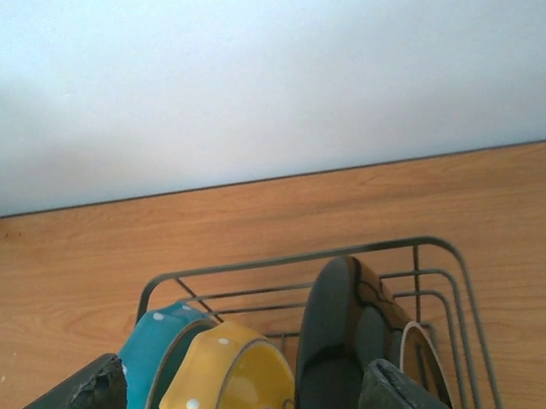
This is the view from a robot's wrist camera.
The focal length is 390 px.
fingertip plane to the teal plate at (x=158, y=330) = 5.1in
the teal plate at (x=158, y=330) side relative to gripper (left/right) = Left
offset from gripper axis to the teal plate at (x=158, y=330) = Left by 2.2in, then down by 3.9in
